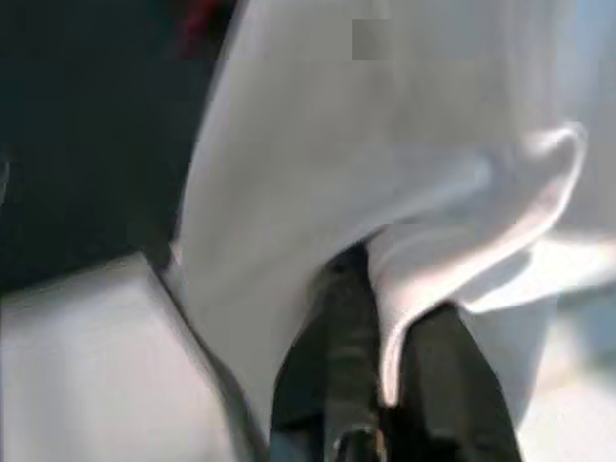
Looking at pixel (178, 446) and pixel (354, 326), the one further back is pixel (178, 446).
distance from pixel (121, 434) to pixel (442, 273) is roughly 89.6 cm
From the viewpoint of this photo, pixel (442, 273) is 7.6 cm away.
